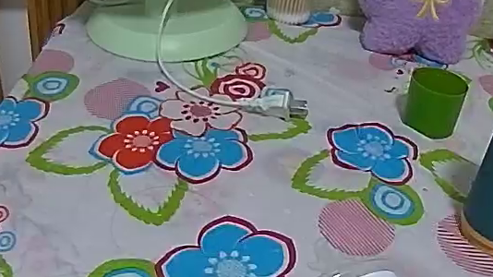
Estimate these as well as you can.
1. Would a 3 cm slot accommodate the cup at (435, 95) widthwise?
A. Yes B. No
B
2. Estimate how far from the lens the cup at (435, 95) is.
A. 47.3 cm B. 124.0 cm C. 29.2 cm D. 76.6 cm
A
